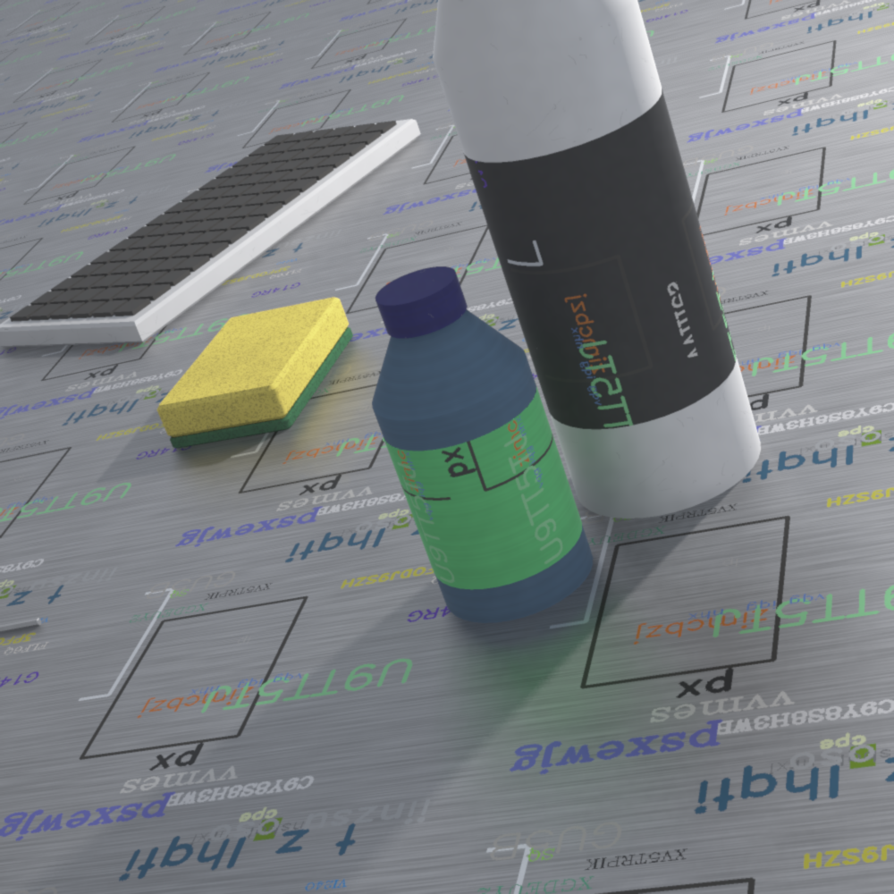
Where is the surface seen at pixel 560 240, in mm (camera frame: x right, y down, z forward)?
(41, -74, 667)

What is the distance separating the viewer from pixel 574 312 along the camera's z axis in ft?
2.231

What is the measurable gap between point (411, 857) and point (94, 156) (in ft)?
3.559

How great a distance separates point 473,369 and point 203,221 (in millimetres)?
601

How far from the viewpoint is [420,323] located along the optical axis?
0.644 meters

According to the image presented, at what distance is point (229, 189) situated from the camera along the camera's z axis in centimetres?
126.2

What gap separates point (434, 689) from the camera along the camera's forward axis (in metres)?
0.655

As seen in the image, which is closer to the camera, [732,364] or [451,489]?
[451,489]

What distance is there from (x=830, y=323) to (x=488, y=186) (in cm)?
21.3

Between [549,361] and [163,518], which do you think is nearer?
[549,361]

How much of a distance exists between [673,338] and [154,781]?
24.7 cm

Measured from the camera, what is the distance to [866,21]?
1195mm

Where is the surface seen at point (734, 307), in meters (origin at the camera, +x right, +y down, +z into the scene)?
(0.133, -0.064, 0.864)

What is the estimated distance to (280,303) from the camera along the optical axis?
1073mm

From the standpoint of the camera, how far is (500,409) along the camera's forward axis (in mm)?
649

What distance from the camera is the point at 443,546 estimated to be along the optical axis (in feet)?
2.212
